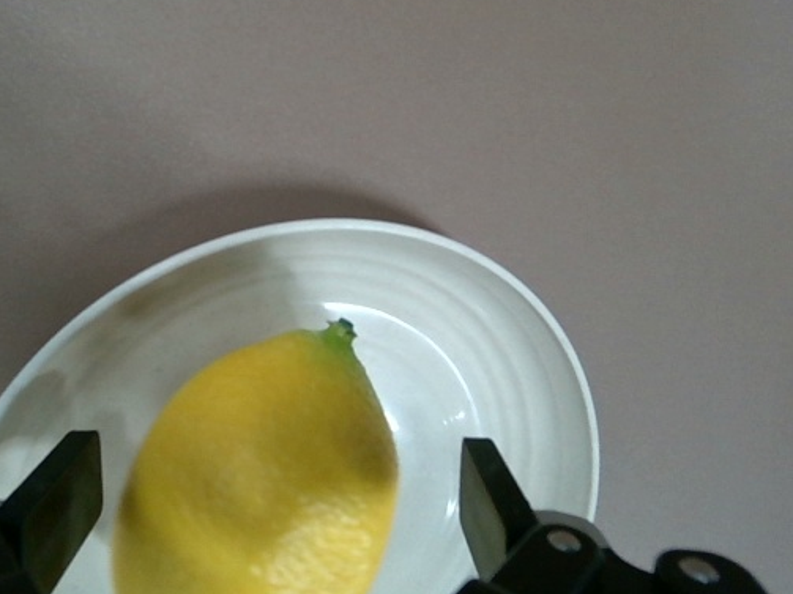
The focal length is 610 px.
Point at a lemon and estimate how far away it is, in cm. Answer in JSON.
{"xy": [257, 503], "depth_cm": 13.6}
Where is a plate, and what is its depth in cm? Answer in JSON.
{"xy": [464, 355], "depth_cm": 19.5}
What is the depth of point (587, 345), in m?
0.226
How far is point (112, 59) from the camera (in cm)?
16.1
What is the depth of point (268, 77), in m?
0.175
